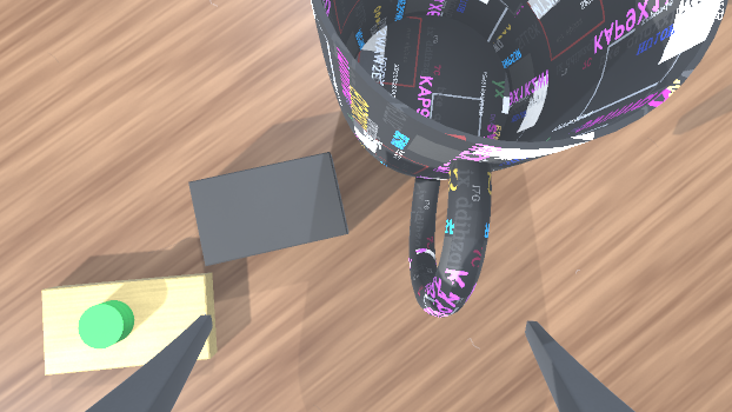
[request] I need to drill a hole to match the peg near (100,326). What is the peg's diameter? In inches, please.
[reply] 0.7 in
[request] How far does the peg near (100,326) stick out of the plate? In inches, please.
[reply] 0.3 in
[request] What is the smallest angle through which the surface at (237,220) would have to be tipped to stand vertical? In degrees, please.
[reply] 90 degrees
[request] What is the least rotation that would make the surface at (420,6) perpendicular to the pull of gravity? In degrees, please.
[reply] 83 degrees
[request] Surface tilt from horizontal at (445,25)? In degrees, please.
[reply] 0 degrees
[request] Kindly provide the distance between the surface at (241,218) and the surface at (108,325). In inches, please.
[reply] 2.6 in
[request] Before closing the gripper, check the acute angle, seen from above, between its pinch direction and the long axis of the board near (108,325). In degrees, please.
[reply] 6 degrees
